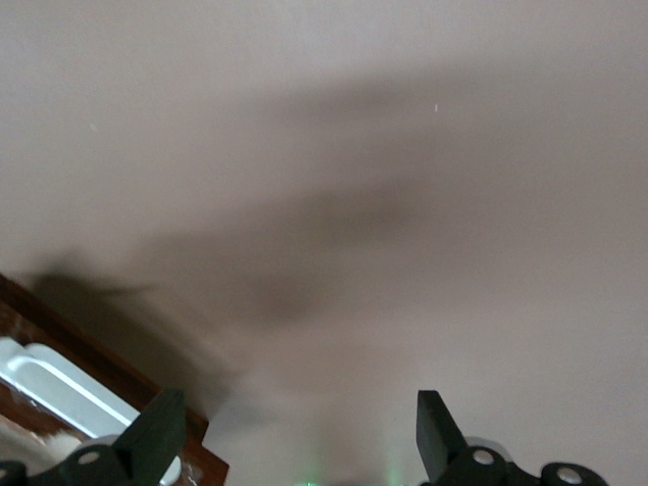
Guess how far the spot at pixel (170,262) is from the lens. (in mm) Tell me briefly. Depth: 478 millimeters.
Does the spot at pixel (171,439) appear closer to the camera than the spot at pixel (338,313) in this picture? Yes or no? yes
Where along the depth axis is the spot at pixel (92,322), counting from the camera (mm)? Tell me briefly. Around 537 millimeters.
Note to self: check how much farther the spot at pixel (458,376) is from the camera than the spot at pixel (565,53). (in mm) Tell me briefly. I'd say 194 millimeters.
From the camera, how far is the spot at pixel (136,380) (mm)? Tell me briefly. The depth is 558 millimeters.
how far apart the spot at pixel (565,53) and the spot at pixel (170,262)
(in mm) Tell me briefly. Looks like 455 millimeters.
